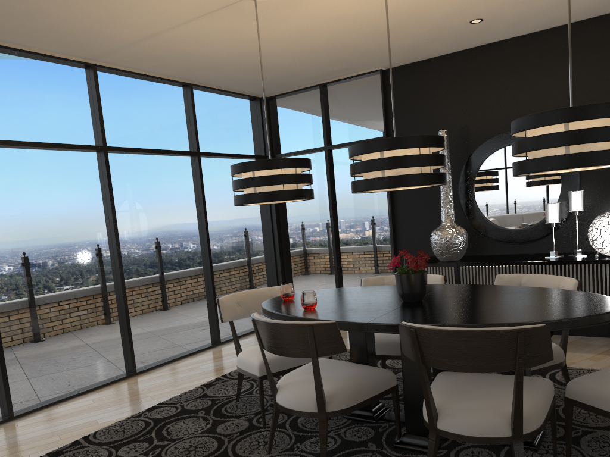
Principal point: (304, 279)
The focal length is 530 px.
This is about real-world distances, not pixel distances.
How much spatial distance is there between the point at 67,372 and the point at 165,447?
64.2 inches

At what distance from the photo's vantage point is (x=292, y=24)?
12.9ft

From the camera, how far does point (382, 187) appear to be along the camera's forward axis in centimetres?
278

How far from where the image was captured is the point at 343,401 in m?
2.68

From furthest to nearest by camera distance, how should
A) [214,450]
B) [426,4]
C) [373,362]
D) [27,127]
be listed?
1. [27,127]
2. [426,4]
3. [373,362]
4. [214,450]

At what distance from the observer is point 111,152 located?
4637mm

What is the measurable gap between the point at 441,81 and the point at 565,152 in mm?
3141

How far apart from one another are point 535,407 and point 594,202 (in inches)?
119

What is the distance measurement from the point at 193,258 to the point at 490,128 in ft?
10.4

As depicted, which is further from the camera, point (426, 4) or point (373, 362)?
point (426, 4)

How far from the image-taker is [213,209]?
18.6ft

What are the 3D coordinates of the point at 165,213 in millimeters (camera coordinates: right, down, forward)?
(-1362, -634, 5128)

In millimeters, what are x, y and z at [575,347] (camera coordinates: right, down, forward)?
(2296, 582, 4470)

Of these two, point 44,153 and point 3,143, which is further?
point 44,153

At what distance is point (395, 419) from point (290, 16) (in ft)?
9.46

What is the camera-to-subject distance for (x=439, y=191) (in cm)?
533

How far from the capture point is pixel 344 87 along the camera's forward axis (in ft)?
18.8

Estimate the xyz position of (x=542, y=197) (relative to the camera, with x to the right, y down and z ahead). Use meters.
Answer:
(2.16, -0.74, 4.79)

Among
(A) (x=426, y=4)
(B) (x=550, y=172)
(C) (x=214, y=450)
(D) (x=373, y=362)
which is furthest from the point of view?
(A) (x=426, y=4)

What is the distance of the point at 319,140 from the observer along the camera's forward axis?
236 inches

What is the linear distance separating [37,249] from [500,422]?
3.56 meters

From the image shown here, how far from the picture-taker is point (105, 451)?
3.15 metres

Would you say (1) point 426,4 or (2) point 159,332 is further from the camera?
(2) point 159,332
